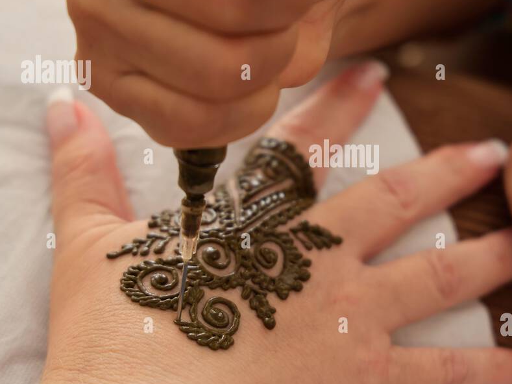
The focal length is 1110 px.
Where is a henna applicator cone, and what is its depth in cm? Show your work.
Location: (195, 200)
Edges: (178, 320), (201, 150)
Apparent span = sqrt((201 - 178)^2 + (320 - 150)^2) = 172 px
Actual span ≈ 5.5 cm
Distance from the camera = focal length * actual span / apparent span = 1110 * 5.5 / 172 = 35.5 cm
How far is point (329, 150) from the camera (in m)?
0.480
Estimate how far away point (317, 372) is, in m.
0.425
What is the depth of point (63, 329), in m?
0.419
